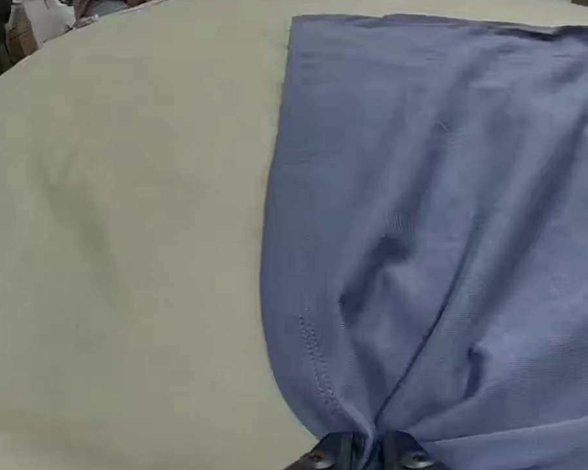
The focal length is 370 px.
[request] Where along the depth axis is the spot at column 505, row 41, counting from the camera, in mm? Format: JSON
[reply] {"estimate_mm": 308}
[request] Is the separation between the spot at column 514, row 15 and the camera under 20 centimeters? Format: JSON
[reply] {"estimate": false}
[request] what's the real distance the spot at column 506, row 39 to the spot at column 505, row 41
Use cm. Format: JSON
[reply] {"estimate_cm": 0.7}
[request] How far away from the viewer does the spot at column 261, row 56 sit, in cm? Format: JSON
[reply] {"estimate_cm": 32.4}
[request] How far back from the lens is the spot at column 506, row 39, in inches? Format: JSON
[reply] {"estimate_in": 12.3}
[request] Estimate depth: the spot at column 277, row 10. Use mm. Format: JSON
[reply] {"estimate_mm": 492}
